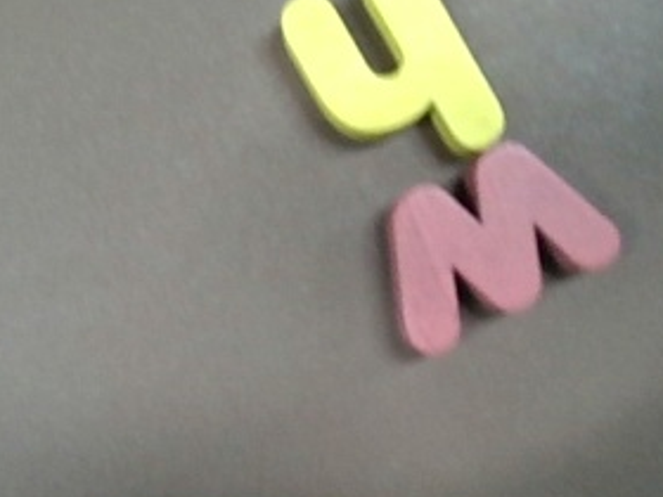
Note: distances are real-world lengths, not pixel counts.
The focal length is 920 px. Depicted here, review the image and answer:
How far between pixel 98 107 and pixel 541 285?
0.076 m

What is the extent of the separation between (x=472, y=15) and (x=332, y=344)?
0.187 feet

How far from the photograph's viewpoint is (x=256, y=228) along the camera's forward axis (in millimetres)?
145

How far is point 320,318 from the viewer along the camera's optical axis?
0.146 metres

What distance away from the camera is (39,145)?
143 mm

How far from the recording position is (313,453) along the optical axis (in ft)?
0.476

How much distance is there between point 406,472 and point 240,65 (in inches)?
2.75

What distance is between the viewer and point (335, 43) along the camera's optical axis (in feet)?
0.457

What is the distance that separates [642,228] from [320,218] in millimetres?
52

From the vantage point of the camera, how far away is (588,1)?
149mm

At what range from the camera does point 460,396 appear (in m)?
0.147

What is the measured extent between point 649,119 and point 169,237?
79 millimetres

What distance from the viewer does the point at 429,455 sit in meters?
0.146

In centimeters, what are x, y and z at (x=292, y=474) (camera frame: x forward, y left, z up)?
(14.5, 0.6, -3.6)

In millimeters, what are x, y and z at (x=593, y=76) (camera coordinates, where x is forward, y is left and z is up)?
(149, -42, 27)

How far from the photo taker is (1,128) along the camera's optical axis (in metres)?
0.143

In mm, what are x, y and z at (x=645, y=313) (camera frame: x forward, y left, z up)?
(149, -50, -10)

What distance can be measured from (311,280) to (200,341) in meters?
0.020
